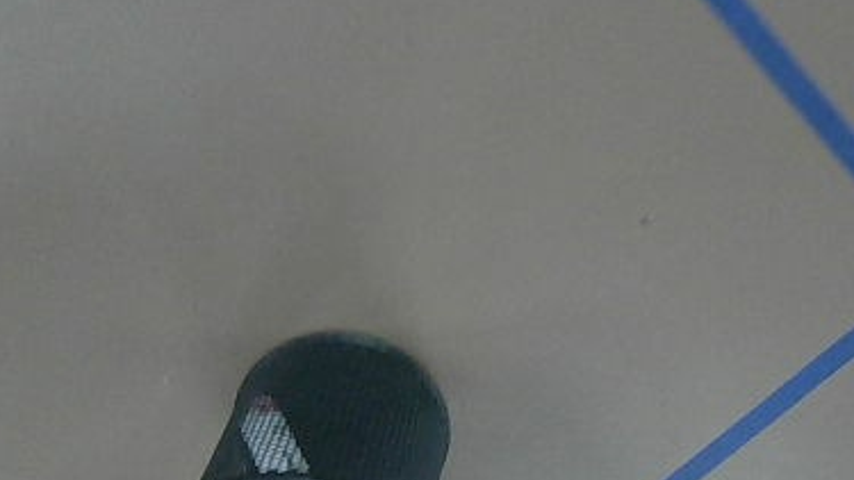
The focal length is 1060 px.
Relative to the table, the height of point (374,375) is 26 millimetres.
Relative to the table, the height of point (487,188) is 0 millimetres.
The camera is 362 millimetres above the table.
